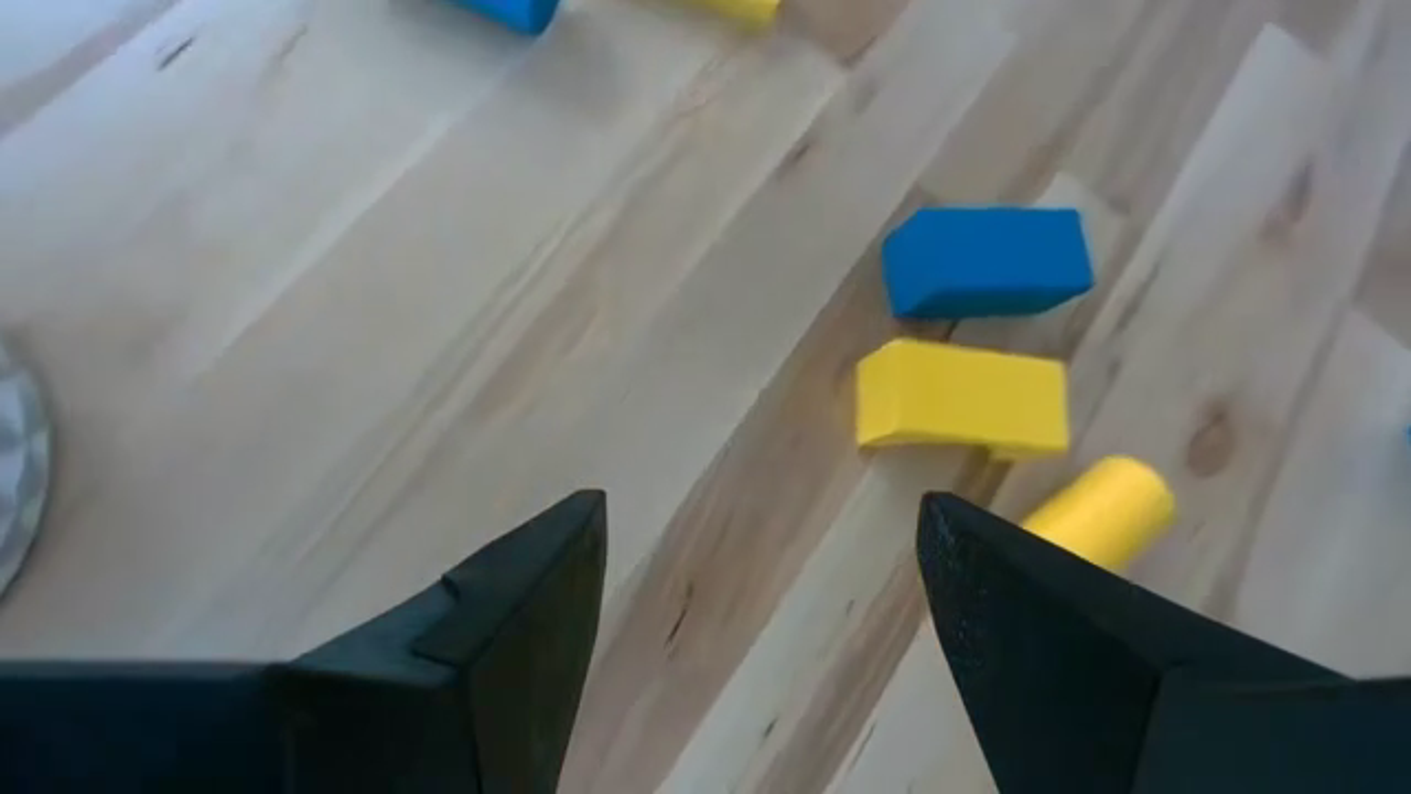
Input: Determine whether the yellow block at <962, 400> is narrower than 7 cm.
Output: yes
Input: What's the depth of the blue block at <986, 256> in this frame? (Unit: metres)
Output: 0.230 m
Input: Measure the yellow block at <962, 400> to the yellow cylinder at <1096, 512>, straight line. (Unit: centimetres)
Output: 5.8 cm
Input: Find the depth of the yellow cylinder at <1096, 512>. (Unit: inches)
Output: 8.9 in
